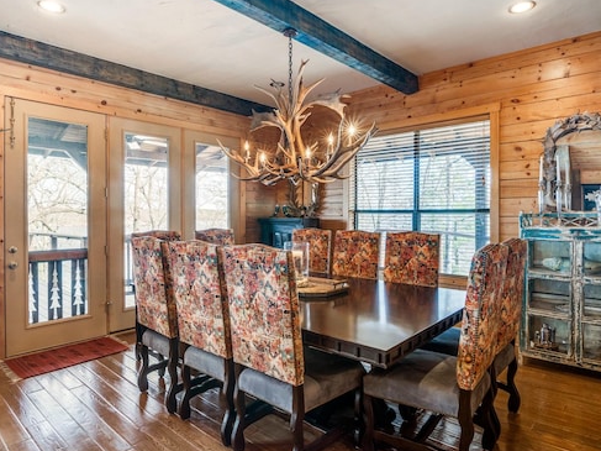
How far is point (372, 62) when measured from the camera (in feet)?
11.8

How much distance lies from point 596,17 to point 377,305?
2.84 m

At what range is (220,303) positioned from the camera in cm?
217

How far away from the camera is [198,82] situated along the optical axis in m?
4.58

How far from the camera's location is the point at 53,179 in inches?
147

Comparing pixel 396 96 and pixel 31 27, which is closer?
pixel 31 27

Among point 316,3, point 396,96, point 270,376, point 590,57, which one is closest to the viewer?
point 270,376

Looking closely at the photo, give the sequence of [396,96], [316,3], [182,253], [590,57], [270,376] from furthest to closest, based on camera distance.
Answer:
[396,96], [590,57], [316,3], [182,253], [270,376]

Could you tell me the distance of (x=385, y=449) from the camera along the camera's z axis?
2.21 metres

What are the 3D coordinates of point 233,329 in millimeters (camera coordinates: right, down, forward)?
(-348, 539, 2102)

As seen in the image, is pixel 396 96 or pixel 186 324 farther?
pixel 396 96

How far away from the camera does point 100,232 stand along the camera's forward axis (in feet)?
13.2

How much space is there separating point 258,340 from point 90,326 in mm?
2822

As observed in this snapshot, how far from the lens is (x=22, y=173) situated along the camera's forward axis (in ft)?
11.6

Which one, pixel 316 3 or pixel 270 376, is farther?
pixel 316 3

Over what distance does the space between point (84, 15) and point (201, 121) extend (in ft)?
6.37

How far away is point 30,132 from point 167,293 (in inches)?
89.2

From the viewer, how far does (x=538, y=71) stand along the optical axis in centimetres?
357

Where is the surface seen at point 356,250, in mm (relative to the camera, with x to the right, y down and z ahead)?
(492, 216, 3535)

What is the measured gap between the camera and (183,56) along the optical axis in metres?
3.80

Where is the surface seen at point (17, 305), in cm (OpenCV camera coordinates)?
(-249, 70, 357)

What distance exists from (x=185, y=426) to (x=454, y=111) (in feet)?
12.2

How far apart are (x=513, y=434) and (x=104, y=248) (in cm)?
380
